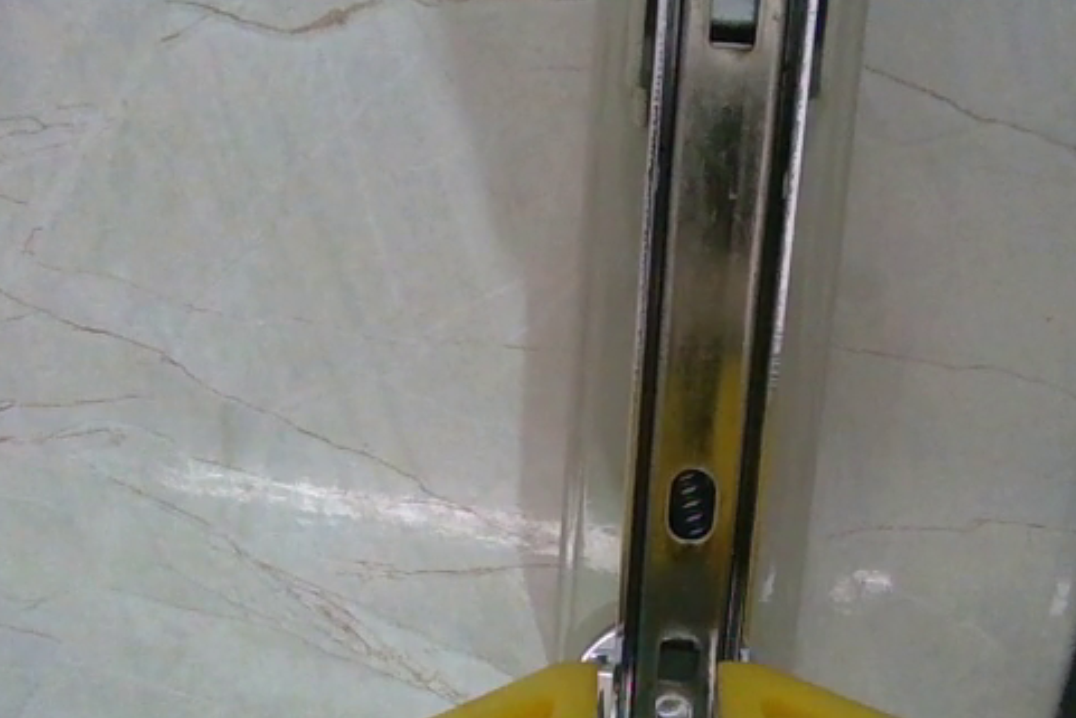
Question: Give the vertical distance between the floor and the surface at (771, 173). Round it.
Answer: Its height is 3cm.

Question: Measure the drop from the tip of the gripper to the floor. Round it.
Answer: I'd estimate 4cm.

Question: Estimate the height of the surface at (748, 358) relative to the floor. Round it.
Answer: Its height is 3cm.

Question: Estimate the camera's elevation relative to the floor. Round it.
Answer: The camera is at 12cm.

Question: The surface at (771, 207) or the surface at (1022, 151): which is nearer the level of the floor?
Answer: The surface at (1022, 151) is lower.

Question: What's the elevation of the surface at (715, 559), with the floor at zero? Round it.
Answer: Its height is 3cm.

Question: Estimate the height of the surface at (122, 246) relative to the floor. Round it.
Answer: It's 0cm up.

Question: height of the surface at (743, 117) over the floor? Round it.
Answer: It's 3cm up.

